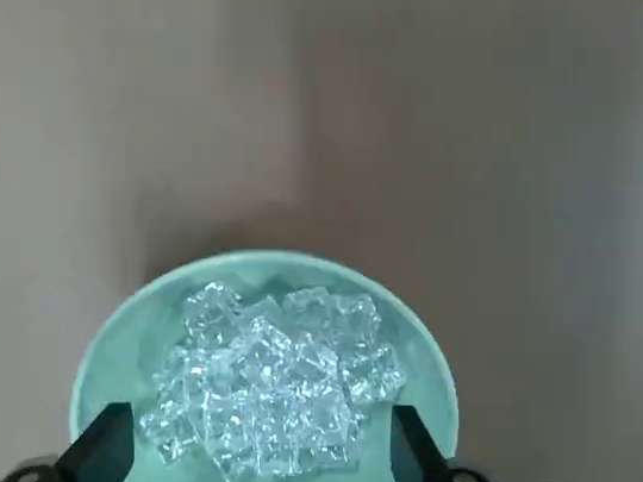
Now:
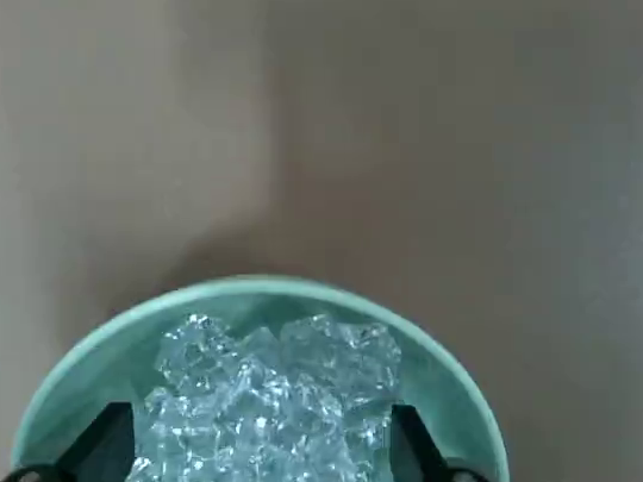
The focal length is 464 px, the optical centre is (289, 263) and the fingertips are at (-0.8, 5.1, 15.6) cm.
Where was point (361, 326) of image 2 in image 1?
[350, 297]
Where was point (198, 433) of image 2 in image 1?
[217, 377]
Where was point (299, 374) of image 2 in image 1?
[299, 332]
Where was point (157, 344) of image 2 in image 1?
[182, 306]
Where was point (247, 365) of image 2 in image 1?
[258, 324]
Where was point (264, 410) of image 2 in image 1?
[272, 359]
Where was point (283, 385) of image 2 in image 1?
[286, 341]
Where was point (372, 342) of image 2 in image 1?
[357, 311]
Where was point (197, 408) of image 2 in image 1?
[214, 358]
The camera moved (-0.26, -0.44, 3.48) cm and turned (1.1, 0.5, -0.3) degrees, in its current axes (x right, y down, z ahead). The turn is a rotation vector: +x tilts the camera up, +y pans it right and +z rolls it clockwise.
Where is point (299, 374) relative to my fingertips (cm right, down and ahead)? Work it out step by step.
Match in image 1: (299, 332)
Lens distortion: small
Without the rotation = (299, 332) rotated by (-1.1, -0.5, 0.3) degrees = (295, 341)
Parallax in y = 341 - 374 = -33 px
Pixels from centre = 341 - 263 = 78 px
Depth = (focal length * move down - pixels from centre * move ahead) / parallax = (464 * (-0.44) - 78 * 3.48) / (-33) = (-204.16 - 271.44) / (-33) = -475.6 / (-33) = 14.4 cm
Right of the camera = (x - centre x) * depth / focal length = (299 - 289) * 14.4 / 464 = 0.3 cm
Down from the camera = (y - centre y) * depth / focal length = (374 - 263) * 14.4 / 464 = 3.4 cm
From the fingertips = (right, down, depth) - fingertips = (0.3, 3.4, 14.4) - (-0.8, 5.1, 15.6) = (1.1, -1.7, -1.2) cm
Between the fingers? maybe
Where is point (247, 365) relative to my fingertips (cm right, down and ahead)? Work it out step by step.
Match in image 1: (258, 324)
Lens distortion: small
Without the rotation = (258, 324) rotated by (-1.1, -0.5, 0.3) degrees = (253, 333)
Parallax in y = 333 - 365 = -32 px
Pixels from centre = 333 - 263 = 70 px
Depth = (focal length * move down - pixels from centre * move ahead) / parallax = (464 * (-0.44) - 70 * 3.48) / (-32) = (-204.16 - 243.6) / (-32) = -447.76 / (-32) = 14.0 cm
Right of the camera = (x - centre x) * depth / focal length = (247 - 289) * 14.0 / 464 = -1.3 cm
Down from the camera = (y - centre y) * depth / focal length = (365 - 263) * 14.0 / 464 = 3.1 cm
From the fingertips = (right, down, depth) - fingertips = (-1.3, 3.1, 14.0) - (-0.8, 5.1, 15.6) = (-0.5, -2.0, -1.6) cm
Between the fingers? no
